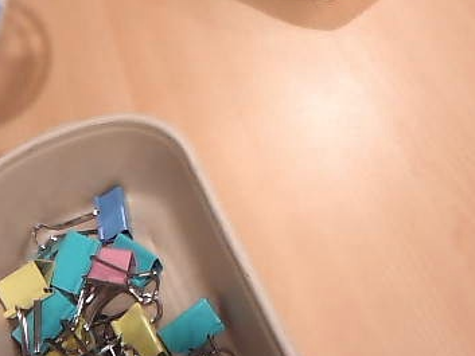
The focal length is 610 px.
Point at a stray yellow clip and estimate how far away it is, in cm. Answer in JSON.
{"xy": [26, 285], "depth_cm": 26.5}
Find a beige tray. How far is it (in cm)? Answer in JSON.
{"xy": [50, 178], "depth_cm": 29.6}
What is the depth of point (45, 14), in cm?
40.4
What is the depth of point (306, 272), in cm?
29.1
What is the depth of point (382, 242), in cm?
29.5
